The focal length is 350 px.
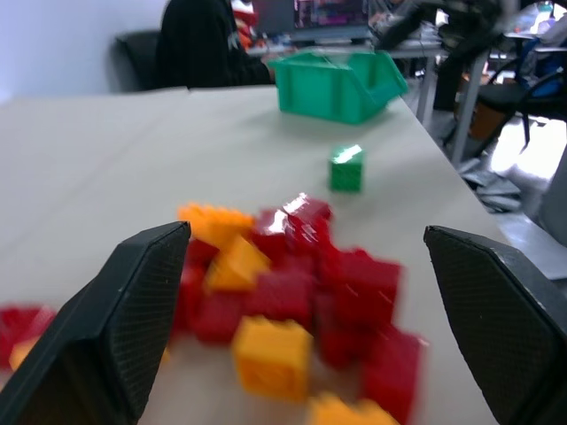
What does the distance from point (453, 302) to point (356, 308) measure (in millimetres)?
79

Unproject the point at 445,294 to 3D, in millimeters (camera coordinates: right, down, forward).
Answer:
(43, 22, 93)

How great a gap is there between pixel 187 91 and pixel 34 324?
68.5 cm

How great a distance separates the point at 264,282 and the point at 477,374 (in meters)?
0.128

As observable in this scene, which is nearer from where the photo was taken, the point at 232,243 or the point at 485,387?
the point at 485,387

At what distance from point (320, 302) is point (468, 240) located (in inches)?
4.23

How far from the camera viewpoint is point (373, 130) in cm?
48.4

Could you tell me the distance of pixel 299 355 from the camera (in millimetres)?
147

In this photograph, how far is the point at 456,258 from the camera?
8.6 cm

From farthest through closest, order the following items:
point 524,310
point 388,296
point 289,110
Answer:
point 289,110, point 388,296, point 524,310

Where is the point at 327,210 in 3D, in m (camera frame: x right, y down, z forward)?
(0.033, -0.002, 0.264)

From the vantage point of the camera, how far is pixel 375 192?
1.073 feet

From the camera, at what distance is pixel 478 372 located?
0.077 m

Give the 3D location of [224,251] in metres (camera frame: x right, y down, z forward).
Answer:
(-0.038, 0.024, 0.226)

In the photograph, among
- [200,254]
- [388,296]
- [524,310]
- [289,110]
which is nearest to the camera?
[524,310]

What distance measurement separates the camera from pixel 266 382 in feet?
0.508

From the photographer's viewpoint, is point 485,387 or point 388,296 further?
point 388,296

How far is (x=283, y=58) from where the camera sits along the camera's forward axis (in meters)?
0.541

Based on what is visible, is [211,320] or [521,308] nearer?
[521,308]

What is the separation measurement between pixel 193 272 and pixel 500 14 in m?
0.320

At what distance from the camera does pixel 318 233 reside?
230mm

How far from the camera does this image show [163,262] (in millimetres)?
80

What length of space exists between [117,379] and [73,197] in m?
0.356
